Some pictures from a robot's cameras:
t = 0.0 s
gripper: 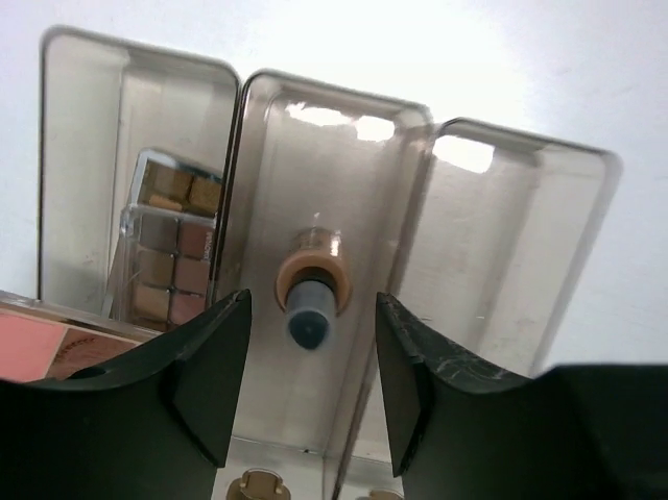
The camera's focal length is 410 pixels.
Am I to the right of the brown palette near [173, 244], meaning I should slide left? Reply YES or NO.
YES

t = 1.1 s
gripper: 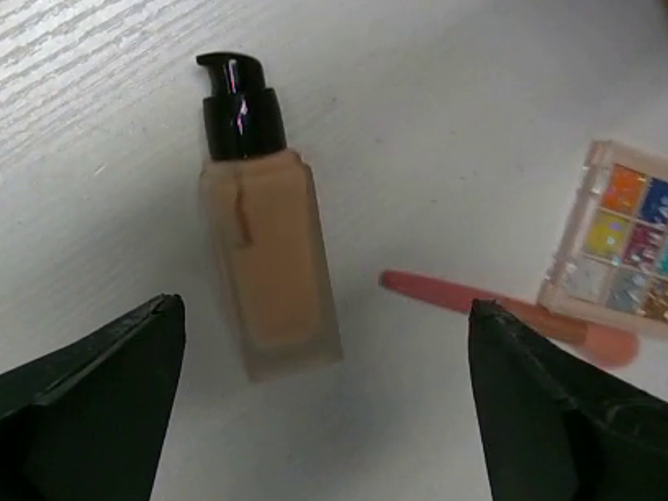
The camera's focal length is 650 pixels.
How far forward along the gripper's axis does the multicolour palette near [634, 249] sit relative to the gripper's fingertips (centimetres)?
8.3

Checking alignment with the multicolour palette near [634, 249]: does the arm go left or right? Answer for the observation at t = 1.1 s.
right

